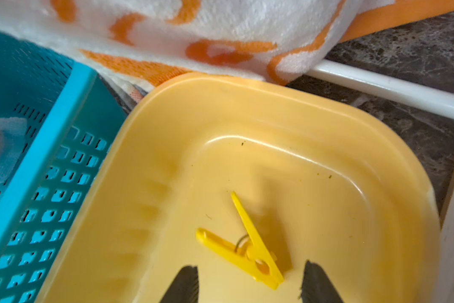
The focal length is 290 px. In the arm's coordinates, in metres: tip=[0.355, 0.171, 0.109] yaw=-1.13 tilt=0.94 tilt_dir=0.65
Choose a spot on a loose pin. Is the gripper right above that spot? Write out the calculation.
Loose pin: at (254, 251)
Going straight down, the gripper lands at: (285, 272)
Offset right in the image ≈ -0.017 m
Offset up in the image ≈ 0.010 m
Image right, in the arm's axes = (cos(yaw), sin(yaw)) = (cos(-1.13), sin(-1.13)) = (0.427, -0.904)
Image up, in the arm's axes = (-sin(yaw), cos(yaw)) = (0.904, 0.427)
Move = offset right · image right + offset up · image up = -0.017 · (0.427, -0.904) + 0.010 · (0.904, 0.427) = (0.002, 0.020) m
New position = tip + move = (0.355, 0.171) + (0.002, 0.020) = (0.357, 0.191) m
Distance to move = √(0.002² + 0.020²) = 0.02010 m
Lined up (within 0.02 m)? 0.02010 ≥ 0.02, so no
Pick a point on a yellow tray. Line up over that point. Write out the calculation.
Yellow tray: at (282, 94)
Going straight down, the gripper lands at: (285, 272)
Offset right in the image ≈ 0.012 m
Offset up in the image ≈ 0.079 m
Image right, in the arm's axes = (cos(yaw), sin(yaw)) = (cos(-1.13), sin(-1.13)) = (0.427, -0.904)
Image up, in the arm's axes = (-sin(yaw), cos(yaw)) = (0.904, 0.427)
Move = offset right · image right + offset up · image up = 0.012 · (0.427, -0.904) + 0.079 · (0.904, 0.427) = (0.077, 0.023) m
New position = tip + move = (0.355, 0.171) + (0.077, 0.023) = (0.432, 0.194) m
Distance to move = √(0.077² + 0.023²) = 0.080 m
Lined up to begin with (within 0.02 m)? 0.080 ≥ 0.02, so no
